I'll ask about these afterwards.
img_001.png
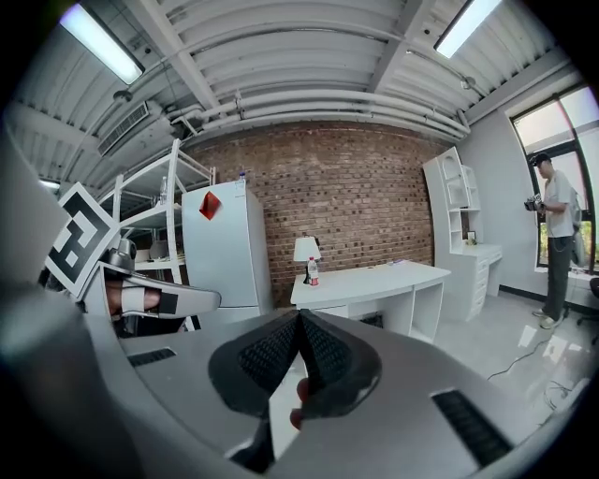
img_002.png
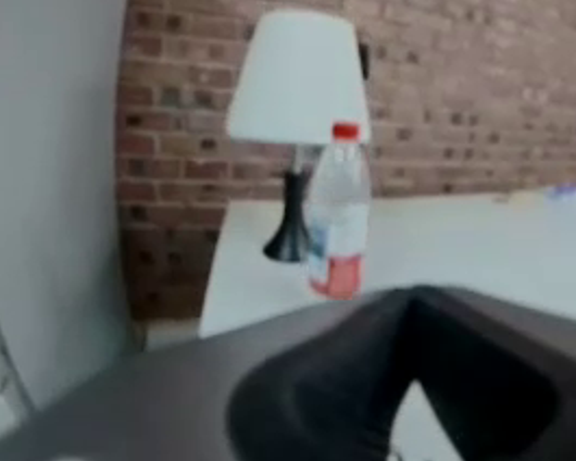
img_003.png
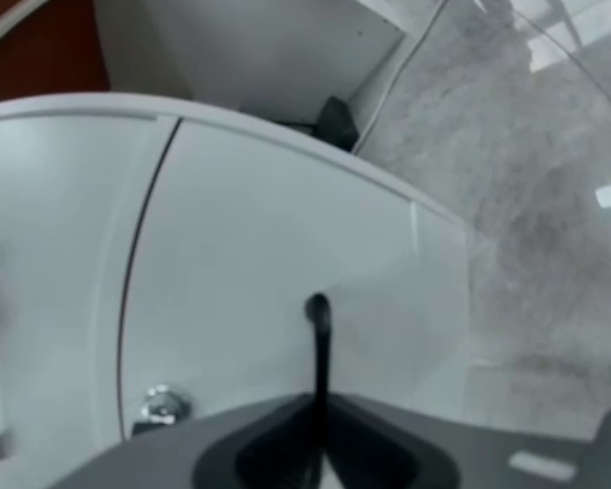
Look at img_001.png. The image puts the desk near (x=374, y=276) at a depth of 1.0m.
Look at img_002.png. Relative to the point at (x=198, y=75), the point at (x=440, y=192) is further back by 0.2m.
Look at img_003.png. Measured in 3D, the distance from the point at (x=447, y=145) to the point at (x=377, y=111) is 0.2m.
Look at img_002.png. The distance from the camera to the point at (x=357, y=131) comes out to 0.3m.
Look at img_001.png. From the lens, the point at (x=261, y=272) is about 1.1m away.
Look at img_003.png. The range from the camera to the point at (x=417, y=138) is 0.3m.
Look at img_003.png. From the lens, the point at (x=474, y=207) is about 0.2m away.
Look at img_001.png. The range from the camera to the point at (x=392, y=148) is 1.4m.
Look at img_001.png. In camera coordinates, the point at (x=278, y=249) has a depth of 1.4m.
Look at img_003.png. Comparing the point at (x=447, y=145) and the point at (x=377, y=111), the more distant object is the point at (x=377, y=111).
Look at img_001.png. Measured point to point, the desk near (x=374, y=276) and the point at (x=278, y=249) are 0.9m apart.
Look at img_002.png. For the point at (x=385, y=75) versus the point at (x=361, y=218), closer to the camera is the point at (x=361, y=218).
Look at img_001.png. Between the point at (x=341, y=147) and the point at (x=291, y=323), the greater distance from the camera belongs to the point at (x=341, y=147).
